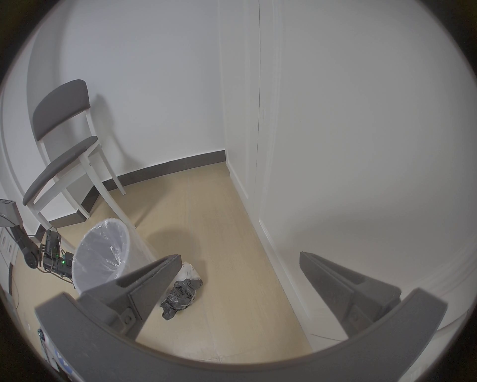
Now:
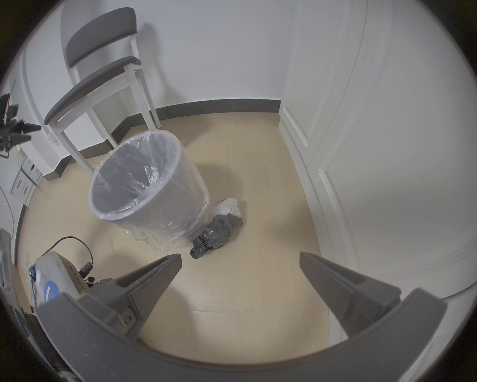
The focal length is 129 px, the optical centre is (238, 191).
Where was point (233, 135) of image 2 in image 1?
[189, 194]
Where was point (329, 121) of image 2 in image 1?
[254, 177]
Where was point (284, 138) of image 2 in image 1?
[235, 187]
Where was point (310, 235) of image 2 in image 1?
[270, 278]
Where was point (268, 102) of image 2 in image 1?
[217, 153]
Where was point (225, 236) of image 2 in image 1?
[186, 298]
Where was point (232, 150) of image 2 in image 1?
[188, 211]
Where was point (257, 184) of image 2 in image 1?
[213, 241]
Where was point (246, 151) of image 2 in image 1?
[201, 209]
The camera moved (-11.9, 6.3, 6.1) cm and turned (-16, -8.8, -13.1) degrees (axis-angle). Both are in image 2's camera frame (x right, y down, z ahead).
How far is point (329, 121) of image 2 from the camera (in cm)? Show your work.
Same point in image 1: (254, 177)
Lens distortion: too large to triangulate
Estimated depth: about 25.9 cm
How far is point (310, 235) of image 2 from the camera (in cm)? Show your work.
Same point in image 1: (270, 278)
Lens distortion: too large to triangulate
Estimated depth: about 37.6 cm
